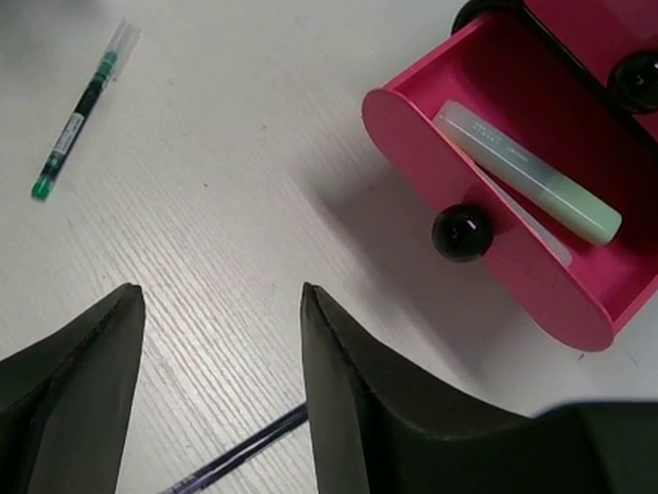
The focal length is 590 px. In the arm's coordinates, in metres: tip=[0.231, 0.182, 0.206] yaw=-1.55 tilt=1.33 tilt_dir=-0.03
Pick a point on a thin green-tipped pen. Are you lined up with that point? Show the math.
Thin green-tipped pen: pixel (80, 115)
Going straight down, the gripper lands at: (157, 411)
Offset right in the picture: about -0.063 m
Offset up in the picture: about 0.176 m
Picture right, in the arm's axes = (cos(yaw), sin(yaw)) = (cos(-1.55), sin(-1.55)) = (0.021, -1.000)
Picture up, in the arm's axes = (-sin(yaw), cos(yaw)) = (1.000, 0.021)
Move = offset right * picture right + offset up * picture up = -0.063 * (0.021, -1.000) + 0.176 * (1.000, 0.021) = (0.175, 0.067) m
Target = tip + move = (0.231, 0.182) + (0.175, 0.067) = (0.406, 0.249) m
Distance to move = sqrt(0.175^2 + 0.067^2) = 0.187 m
Lined up (within 0.02 m)? 0.187 >= 0.02, so no
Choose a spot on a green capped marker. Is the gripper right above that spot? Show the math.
Green capped marker: pixel (525, 172)
Going straight down, the gripper lands at: (157, 411)
Offset right in the picture: about 0.189 m
Offset up in the picture: about 0.125 m
Picture right, in the arm's axes = (cos(yaw), sin(yaw)) = (cos(-1.55), sin(-1.55)) = (0.021, -1.000)
Picture up, in the arm's axes = (-sin(yaw), cos(yaw)) = (1.000, 0.021)
Move = offset right * picture right + offset up * picture up = 0.189 * (0.021, -1.000) + 0.125 * (1.000, 0.021) = (0.129, -0.186) m
Target = tip + move = (0.231, 0.182) + (0.129, -0.186) = (0.360, -0.004) m
Distance to move = sqrt(0.129^2 + (-0.186)^2) = 0.226 m
Lined up (within 0.02 m)? 0.226 >= 0.02, so no
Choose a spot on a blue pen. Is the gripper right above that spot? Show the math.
Blue pen: pixel (224, 463)
Going straight down, the gripper lands at: (157, 411)
Offset right in the picture: about 0.036 m
Offset up in the picture: about -0.025 m
Picture right, in the arm's axes = (cos(yaw), sin(yaw)) = (cos(-1.55), sin(-1.55)) = (0.021, -1.000)
Picture up, in the arm's axes = (-sin(yaw), cos(yaw)) = (1.000, 0.021)
Move = offset right * picture right + offset up * picture up = 0.036 * (0.021, -1.000) + (-0.025) * (1.000, 0.021) = (-0.024, -0.037) m
Target = tip + move = (0.231, 0.182) + (-0.024, -0.037) = (0.207, 0.145) m
Distance to move = sqrt((-0.024)^2 + (-0.037)^2) = 0.044 m
Lined up (within 0.02 m)? 0.044 >= 0.02, so no
